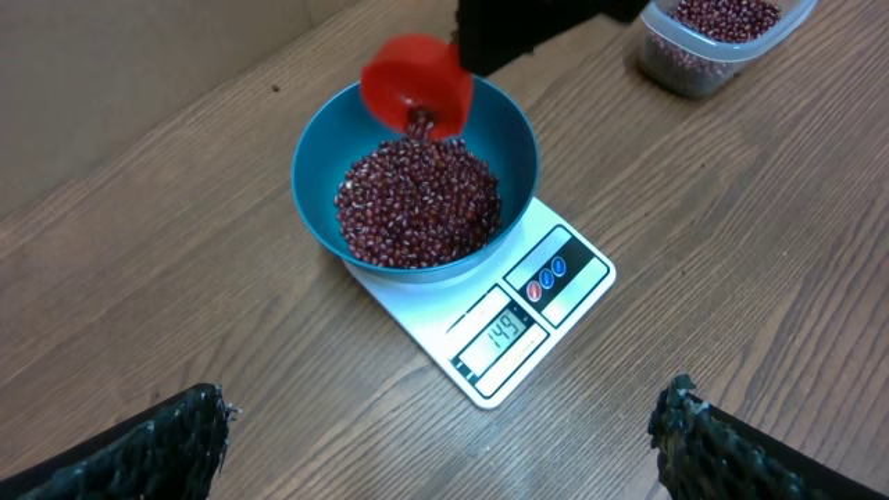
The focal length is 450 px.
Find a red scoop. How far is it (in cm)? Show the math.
Location: (414, 77)
Endpoints: (363, 72), (472, 95)
Apparent span = √((472 − 363)² + (95 − 72)²) = 111 px
Actual span ≈ 6.3 cm
Depth = focal length × actual span ÷ apparent span = 450 × 6.3 ÷ 111 = 25.5 cm
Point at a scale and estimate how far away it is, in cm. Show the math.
Location: (489, 318)
Endpoints: (415, 341), (548, 208)
Apparent span = √((548 − 415)² + (341 − 208)²) = 188 px
Actual span ≈ 15.0 cm
Depth = focal length × actual span ÷ apparent span = 450 × 15.0 ÷ 188 = 35.9 cm
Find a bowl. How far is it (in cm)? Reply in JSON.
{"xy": [343, 132], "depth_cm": 34.7}
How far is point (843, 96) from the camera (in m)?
0.429
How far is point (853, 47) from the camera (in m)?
0.454
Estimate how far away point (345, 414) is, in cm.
33.1
